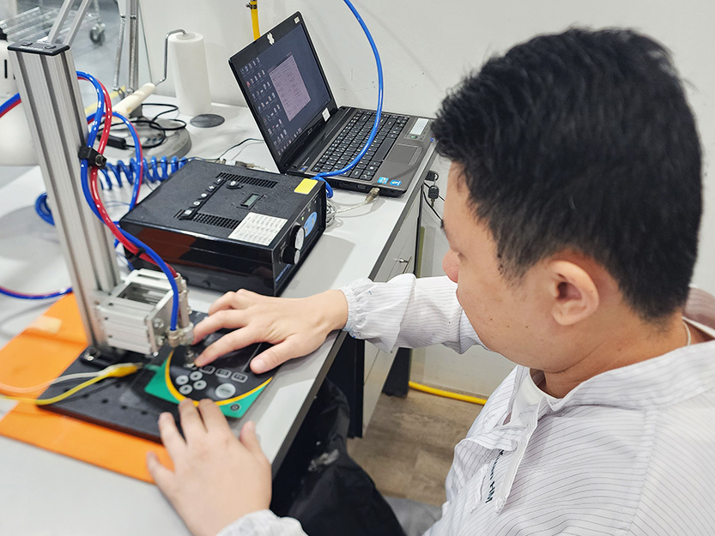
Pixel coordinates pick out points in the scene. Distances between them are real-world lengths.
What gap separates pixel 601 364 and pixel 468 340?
15.8 inches

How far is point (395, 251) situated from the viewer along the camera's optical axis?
130 cm

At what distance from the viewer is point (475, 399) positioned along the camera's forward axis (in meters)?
2.00

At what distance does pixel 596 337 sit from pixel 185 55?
1.29 meters

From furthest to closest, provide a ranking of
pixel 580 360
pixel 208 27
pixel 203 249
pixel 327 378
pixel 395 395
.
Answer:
1. pixel 395 395
2. pixel 208 27
3. pixel 327 378
4. pixel 203 249
5. pixel 580 360

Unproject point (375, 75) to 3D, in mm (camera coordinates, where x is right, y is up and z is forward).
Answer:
(49, 531, 1588)

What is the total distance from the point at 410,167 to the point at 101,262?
2.53 ft

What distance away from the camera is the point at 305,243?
1059mm

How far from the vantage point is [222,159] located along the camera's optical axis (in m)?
1.32

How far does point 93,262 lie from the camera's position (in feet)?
2.47

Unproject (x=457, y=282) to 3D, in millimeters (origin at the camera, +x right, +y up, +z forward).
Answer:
(122, -18, 705)

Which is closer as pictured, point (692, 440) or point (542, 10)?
point (692, 440)

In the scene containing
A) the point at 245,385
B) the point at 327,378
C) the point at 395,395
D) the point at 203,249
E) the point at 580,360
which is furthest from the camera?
the point at 395,395

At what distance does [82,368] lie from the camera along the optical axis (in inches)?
31.7

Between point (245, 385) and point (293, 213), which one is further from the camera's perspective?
point (293, 213)

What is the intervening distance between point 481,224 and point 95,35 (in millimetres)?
1434

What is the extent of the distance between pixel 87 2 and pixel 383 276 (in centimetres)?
75

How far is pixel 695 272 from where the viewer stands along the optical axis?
59cm

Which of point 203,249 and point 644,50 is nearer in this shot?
point 644,50

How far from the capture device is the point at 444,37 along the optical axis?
1490 mm

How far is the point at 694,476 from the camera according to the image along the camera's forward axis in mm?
537

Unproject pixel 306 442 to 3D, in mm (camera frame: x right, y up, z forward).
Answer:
(-93, -318, 1052)

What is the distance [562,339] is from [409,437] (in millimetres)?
1329
